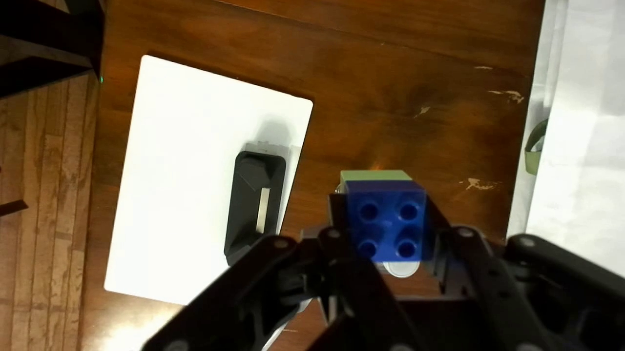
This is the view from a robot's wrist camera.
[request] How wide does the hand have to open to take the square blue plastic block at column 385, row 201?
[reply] 3.1 cm
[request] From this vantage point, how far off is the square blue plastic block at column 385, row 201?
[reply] 14.4 cm
